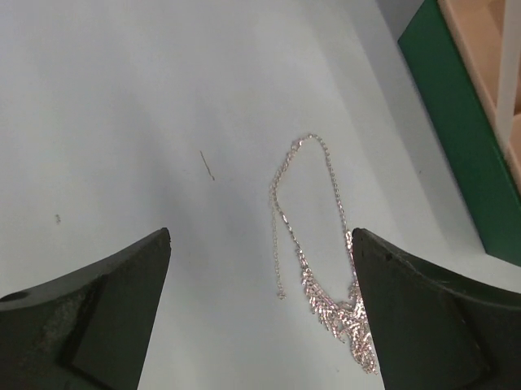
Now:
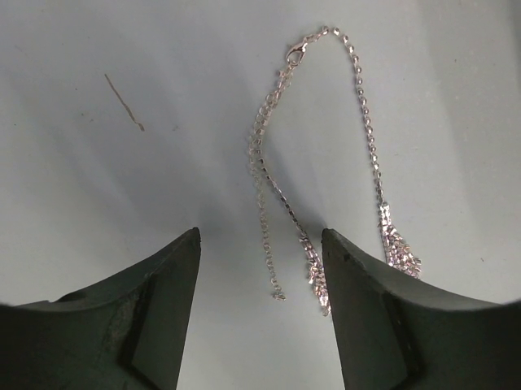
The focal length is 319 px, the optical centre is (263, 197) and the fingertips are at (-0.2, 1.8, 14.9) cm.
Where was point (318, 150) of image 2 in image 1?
[308, 196]
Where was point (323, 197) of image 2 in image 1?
[311, 224]
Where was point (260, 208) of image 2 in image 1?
[273, 229]
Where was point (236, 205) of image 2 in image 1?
[260, 226]
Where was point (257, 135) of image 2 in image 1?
[275, 185]
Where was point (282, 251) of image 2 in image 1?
[285, 260]
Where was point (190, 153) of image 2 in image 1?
[237, 194]
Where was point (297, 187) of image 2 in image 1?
[296, 218]
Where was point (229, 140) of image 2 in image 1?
[260, 188]
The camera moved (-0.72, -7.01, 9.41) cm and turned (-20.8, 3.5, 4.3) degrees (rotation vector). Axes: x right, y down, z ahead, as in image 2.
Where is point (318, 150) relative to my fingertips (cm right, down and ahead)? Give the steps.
Same point in image 1: (308, 196)
Lens distortion: small
With the camera's turn undone = (308, 196) rotated by (20.8, -3.5, -4.3) degrees = (286, 72)
Disparity in y = 72 - 150 = -78 px
Pixels from centre = 72 - 197 = -125 px
Depth = (focal length · move down - pixels from centre · move ahead) / disparity = (319 · (-7.01) - (-125) · 9.41) / (-78) = (-2236.19 - (-1176.25)) / (-78) = -1059.94 / (-78) = 13.6 cm
Right of the camera = (x - centre x) · depth / focal length = (318 - 263) · 13.6 / 319 = 2.3 cm
Down from the camera = (y - centre y) · depth / focal length = (150 - 197) · 13.6 / 319 = -2.0 cm
From the fingertips = (right, down, depth) - fingertips = (2.3, -2.0, 13.6) - (-0.2, 1.8, 14.9) = (2.5, -3.8, -1.3) cm
Between the fingers? no
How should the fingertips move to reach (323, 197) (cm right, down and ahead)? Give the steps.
Same point in image 1: (311, 224)
Lens distortion: small
With the camera's turn undone = (311, 224) rotated by (20.8, -3.5, -4.3) degrees = (290, 103)
Disparity in y = 103 - 197 = -94 px
Pixels from centre = 103 - 197 = -94 px
Depth = (focal length · move down - pixels from centre · move ahead) / disparity = (319 · (-7.01) - (-94) · 9.41) / (-94) = (-2236.19 - (-884.54)) / (-94) = -1351.65 / (-94) = 14.4 cm
Right of the camera = (x - centre x) · depth / focal length = (323 - 263) · 14.4 / 319 = 2.7 cm
Down from the camera = (y - centre y) · depth / focal length = (197 - 197) · 14.4 / 319 = 0.0 cm
From the fingertips = (right, down, depth) - fingertips = (2.7, 0.0, 14.4) - (-0.2, 1.8, 14.9) = (2.9, -1.8, -0.5) cm
Between the fingers? maybe
